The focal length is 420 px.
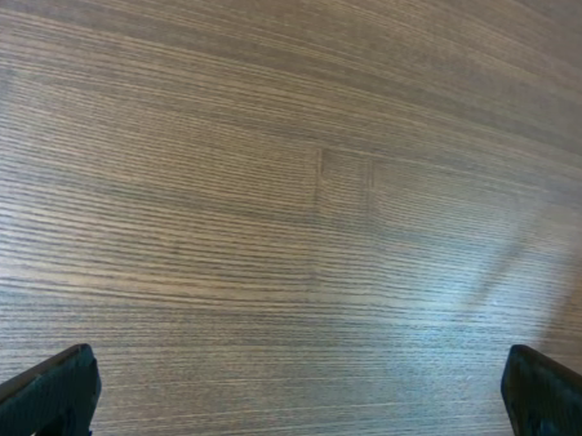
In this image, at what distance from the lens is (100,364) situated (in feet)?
0.620

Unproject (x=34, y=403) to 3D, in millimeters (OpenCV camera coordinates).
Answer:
(-45, 33, 75)

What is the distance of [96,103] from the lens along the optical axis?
0.212 m

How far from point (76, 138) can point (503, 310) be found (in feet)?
0.930

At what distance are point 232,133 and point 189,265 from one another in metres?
0.077

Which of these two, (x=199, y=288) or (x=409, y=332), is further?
(x=409, y=332)

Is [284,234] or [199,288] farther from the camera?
[284,234]

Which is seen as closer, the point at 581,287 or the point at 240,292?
the point at 240,292

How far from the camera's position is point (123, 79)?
0.219 meters

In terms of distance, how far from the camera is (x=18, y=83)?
0.657 feet

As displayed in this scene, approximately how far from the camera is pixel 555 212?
32.7 cm

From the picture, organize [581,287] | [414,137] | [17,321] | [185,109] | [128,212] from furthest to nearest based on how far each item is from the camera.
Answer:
[581,287] → [414,137] → [185,109] → [128,212] → [17,321]

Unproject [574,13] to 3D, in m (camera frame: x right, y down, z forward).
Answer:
(0.277, -0.200, 0.396)

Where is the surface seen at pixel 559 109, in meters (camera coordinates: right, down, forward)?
(0.234, -0.095, 0.356)

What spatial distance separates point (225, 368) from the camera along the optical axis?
0.685 feet

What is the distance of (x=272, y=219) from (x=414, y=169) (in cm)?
11.0

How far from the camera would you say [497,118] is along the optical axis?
0.323 meters

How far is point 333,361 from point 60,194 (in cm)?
16.3

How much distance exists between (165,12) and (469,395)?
29.3cm

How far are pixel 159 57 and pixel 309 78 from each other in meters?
0.090

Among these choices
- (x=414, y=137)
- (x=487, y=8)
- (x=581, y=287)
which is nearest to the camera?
(x=414, y=137)

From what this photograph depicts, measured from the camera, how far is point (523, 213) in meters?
0.312

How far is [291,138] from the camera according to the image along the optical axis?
249 millimetres
